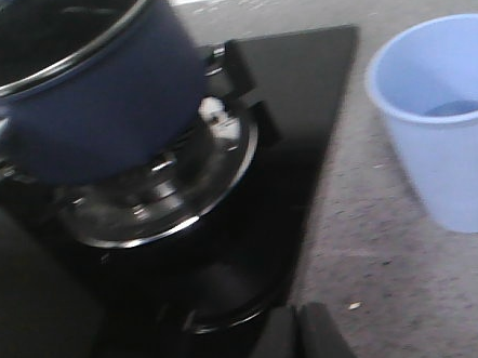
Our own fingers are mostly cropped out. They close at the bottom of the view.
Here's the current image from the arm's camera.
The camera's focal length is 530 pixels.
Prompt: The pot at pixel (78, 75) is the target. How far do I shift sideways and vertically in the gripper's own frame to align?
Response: 115mm left; 35mm up

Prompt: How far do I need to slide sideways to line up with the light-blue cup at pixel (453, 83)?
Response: 89mm right

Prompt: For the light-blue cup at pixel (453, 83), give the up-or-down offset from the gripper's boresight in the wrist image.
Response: 27mm up

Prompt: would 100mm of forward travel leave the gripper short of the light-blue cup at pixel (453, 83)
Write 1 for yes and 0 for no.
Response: 1

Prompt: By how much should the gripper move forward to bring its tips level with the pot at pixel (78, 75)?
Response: 187mm

